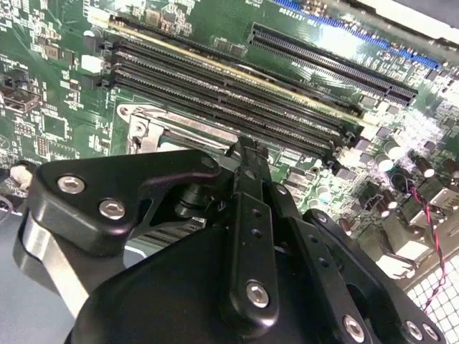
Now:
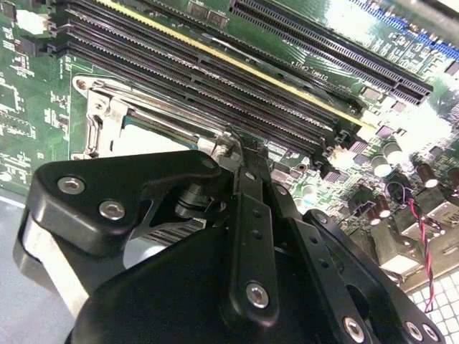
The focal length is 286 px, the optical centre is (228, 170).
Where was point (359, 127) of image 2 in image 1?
[362, 128]
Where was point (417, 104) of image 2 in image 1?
[407, 105]
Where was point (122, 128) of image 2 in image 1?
[158, 147]
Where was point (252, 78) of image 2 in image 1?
[267, 95]
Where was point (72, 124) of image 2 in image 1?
[112, 147]
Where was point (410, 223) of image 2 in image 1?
[416, 212]
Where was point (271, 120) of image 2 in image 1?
[286, 129]
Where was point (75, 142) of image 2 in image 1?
hidden
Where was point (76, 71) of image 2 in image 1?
[119, 101]
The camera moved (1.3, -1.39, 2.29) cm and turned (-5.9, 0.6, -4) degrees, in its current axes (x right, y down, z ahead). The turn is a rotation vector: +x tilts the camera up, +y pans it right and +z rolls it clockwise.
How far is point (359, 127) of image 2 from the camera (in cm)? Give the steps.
Same point in image 1: (362, 128)
Lens distortion: small
Corrected for the turn = (362, 128) rotated by (5.9, -0.6, 4) degrees = (365, 107)
Shift in y = 107 - 127 = -20 px
Pixels from centre = 107 - 170 = -63 px
Depth = (focal length * move down - pixels from centre * move ahead) / shift = (286 * (-1.39) - (-63) * 2.29) / (-20) = (-397.54 - (-144.27)) / (-20) = -253.27 / (-20) = 12.7 cm
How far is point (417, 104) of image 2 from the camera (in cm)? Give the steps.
Same point in image 1: (407, 105)
Lens distortion: small
Corrected for the turn = (407, 105) rotated by (5.9, -0.6, 4) degrees = (413, 87)
Shift in y = 87 - 104 = -17 px
Pixels from centre = 87 - 170 = -83 px
Depth = (focal length * move down - pixels from centre * move ahead) / shift = (286 * (-1.39) - (-83) * 2.29) / (-17) = (-397.54 - (-190.07)) / (-17) = -207.47 / (-17) = 12.2 cm
